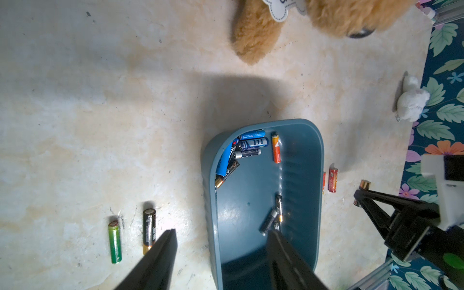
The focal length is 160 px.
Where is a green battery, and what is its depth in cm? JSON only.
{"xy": [113, 227], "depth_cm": 17.2}
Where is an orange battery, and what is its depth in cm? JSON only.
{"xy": [276, 142], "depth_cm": 25.0}
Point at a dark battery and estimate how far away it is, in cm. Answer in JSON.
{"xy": [148, 213], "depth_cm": 18.4}
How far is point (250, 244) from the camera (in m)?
0.27
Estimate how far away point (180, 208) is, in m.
0.21
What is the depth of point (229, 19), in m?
0.20
